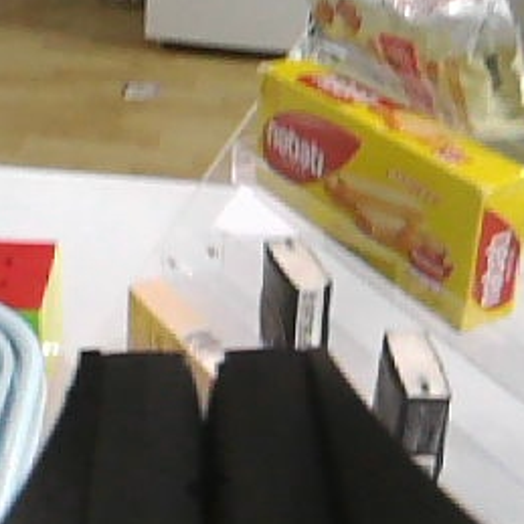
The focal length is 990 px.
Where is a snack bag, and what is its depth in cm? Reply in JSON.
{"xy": [427, 35], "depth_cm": 53.2}
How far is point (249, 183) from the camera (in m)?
0.669
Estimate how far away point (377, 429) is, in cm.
9.5
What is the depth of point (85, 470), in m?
0.091
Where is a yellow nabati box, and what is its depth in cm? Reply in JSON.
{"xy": [427, 203], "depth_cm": 51.9}
